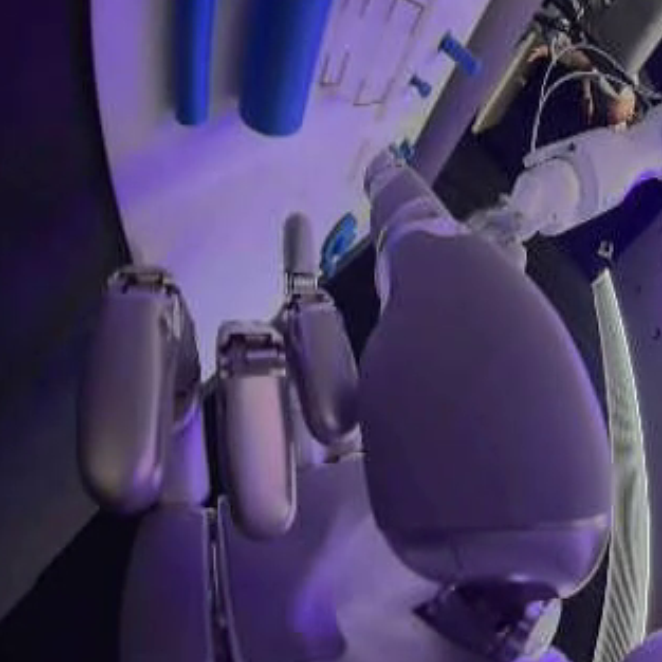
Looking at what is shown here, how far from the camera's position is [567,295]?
6.549 feet

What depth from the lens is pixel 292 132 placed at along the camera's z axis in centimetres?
12.4

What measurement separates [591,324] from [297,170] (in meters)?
3.060

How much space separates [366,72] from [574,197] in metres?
0.351

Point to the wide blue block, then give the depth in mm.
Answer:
(286, 45), 89 mm

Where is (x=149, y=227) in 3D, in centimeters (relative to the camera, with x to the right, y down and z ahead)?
(-9.7, -4.1, 13.0)

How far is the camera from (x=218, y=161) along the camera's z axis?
141mm

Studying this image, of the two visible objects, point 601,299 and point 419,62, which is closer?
point 419,62

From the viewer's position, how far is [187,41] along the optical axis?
0.069 m

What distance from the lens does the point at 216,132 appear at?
0.410 feet

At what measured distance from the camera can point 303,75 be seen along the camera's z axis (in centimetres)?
10.2

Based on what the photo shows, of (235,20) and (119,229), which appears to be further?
(119,229)

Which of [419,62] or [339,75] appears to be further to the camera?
[419,62]

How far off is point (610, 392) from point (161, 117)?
9.545 feet

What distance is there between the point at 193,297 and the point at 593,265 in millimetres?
3638

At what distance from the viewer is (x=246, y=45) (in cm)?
10.1

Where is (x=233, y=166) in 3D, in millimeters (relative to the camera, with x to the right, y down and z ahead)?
(-59, -76, 152)

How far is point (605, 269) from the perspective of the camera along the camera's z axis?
2163 mm
